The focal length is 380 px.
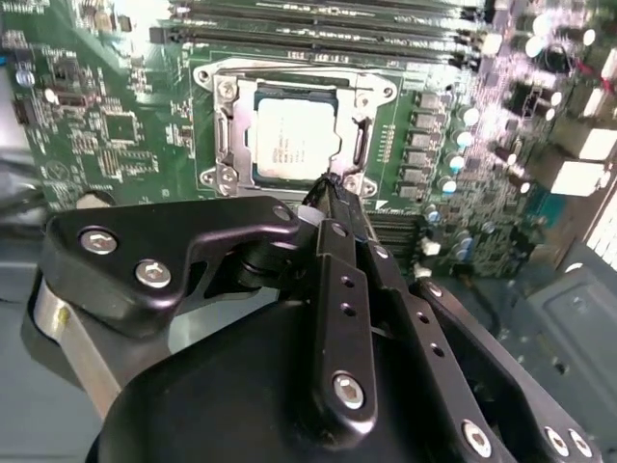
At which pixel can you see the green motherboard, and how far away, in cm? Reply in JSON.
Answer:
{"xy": [106, 116], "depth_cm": 20.1}

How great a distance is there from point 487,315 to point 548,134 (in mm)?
111

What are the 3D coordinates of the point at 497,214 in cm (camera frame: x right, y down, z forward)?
(12.1, -0.9, 24.2)

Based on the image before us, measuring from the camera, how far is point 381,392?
7.7cm

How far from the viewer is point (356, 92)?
193 mm

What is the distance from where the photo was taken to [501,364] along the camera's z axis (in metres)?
0.098

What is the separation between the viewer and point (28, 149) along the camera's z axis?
8.80 inches

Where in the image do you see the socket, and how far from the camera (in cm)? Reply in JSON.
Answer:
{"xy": [294, 130], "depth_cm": 20.0}

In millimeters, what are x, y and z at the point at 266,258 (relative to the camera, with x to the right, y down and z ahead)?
(-12, 9, 112)

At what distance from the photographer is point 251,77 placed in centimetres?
18.9

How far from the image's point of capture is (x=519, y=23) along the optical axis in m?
0.183

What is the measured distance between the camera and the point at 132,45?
0.183m

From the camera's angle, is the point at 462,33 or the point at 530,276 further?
the point at 530,276

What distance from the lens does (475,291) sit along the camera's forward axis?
244mm

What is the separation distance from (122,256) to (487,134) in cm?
20.4

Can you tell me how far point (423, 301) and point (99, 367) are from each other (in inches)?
3.13

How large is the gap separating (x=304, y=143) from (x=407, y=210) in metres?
0.080

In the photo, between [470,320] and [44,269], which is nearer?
[44,269]

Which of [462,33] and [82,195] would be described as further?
[82,195]
